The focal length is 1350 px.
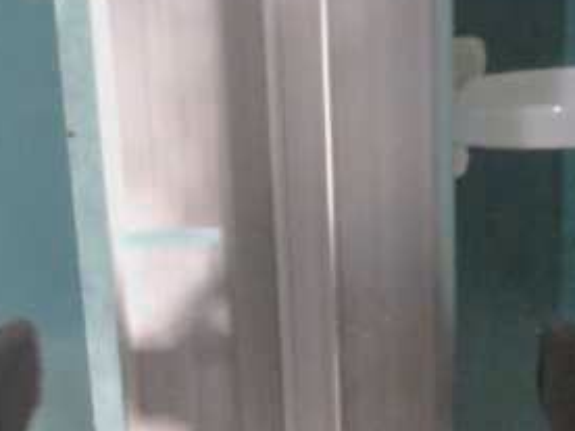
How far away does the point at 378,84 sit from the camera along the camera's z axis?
0.384ft

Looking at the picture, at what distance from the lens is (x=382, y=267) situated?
0.121 metres

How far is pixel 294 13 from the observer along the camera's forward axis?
0.117 metres

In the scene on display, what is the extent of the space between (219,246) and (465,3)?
59mm

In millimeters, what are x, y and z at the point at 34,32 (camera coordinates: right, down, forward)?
(-31, -22, 165)

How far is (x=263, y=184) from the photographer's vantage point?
120 millimetres

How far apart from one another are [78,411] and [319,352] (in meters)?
0.066

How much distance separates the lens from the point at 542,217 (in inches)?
6.81

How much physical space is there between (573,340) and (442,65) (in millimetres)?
40

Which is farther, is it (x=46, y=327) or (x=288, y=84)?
(x=46, y=327)

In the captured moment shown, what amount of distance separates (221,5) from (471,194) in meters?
0.065

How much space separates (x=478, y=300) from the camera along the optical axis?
176mm

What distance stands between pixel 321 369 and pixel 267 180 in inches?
0.72

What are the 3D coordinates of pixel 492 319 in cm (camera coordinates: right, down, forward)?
(2.7, 1.4, 17.7)

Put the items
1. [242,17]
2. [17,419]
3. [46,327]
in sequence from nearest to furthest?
[242,17]
[17,419]
[46,327]

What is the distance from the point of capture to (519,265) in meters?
0.175

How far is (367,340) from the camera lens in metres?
0.123

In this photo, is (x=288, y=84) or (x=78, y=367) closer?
(x=288, y=84)

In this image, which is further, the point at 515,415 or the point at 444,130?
the point at 515,415

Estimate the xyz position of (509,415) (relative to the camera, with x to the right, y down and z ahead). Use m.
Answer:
(0.030, 0.027, 0.181)

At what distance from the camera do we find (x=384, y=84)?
0.117 metres

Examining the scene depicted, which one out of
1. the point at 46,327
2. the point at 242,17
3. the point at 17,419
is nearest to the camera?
the point at 242,17
